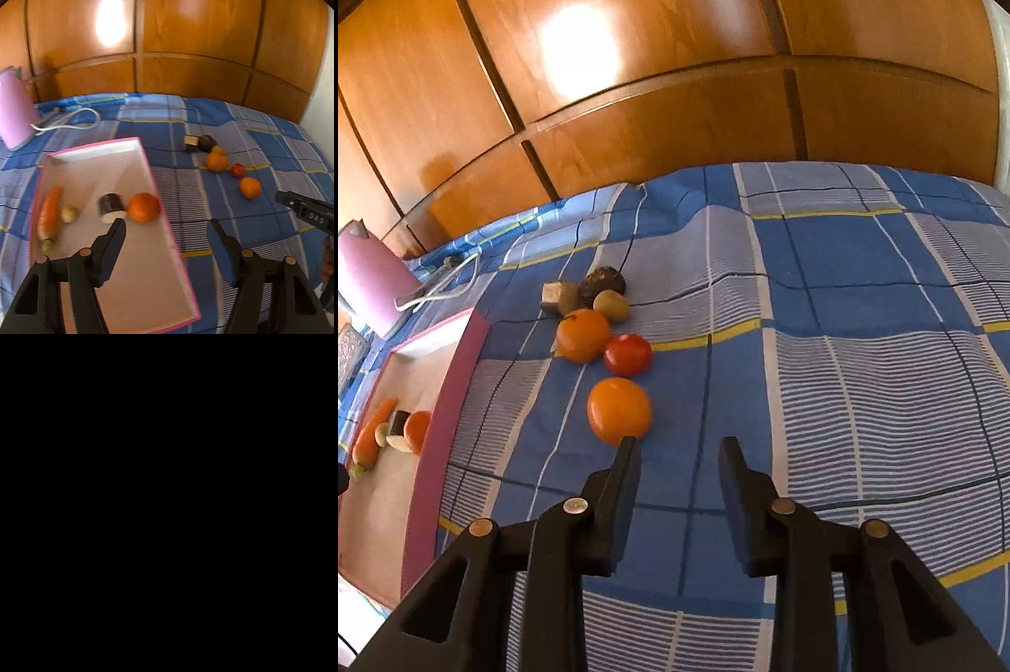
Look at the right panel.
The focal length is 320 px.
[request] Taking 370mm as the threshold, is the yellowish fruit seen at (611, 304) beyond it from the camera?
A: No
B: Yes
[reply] A
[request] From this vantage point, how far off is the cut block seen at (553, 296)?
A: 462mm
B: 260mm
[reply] B
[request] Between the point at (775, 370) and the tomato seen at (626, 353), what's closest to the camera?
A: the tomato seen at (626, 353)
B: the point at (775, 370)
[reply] B
